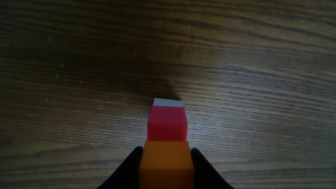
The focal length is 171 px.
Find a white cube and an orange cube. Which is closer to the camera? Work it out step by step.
White cube: pixel (168, 103), depth ≈ 14.9 cm
Orange cube: pixel (164, 165), depth ≈ 8.0 cm
Comparison: 8.0 < 14.9
Closer to the camera: orange cube
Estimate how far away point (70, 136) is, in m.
0.170
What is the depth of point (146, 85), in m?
0.153
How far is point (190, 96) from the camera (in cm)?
15.6
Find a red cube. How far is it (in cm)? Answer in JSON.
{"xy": [167, 125], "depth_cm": 11.2}
